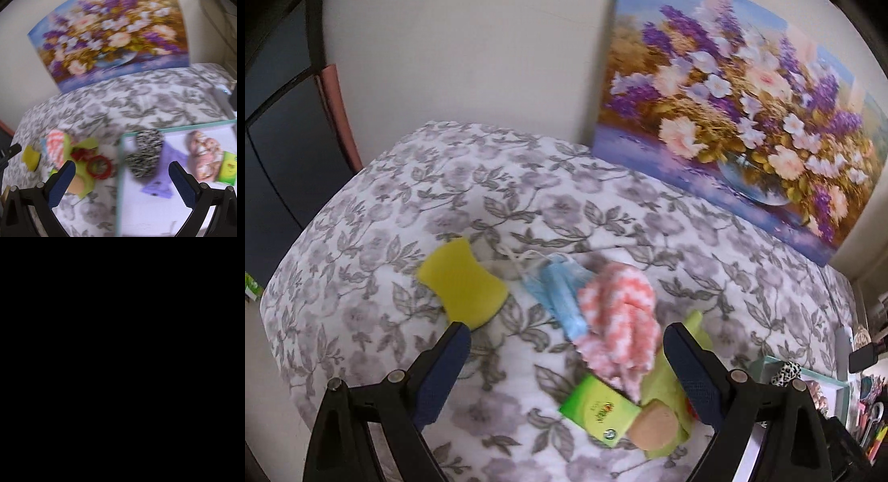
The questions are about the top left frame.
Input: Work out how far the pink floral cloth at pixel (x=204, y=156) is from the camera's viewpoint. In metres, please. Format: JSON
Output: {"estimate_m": 0.149}
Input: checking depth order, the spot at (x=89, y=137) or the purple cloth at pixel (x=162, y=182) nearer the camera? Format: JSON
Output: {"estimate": "purple cloth at pixel (x=162, y=182)"}
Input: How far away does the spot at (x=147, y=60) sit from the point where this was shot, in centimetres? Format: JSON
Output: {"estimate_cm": 36.4}
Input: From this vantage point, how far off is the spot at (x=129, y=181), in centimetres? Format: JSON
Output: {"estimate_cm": 19.6}
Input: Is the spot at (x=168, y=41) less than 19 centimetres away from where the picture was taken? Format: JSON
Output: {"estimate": false}
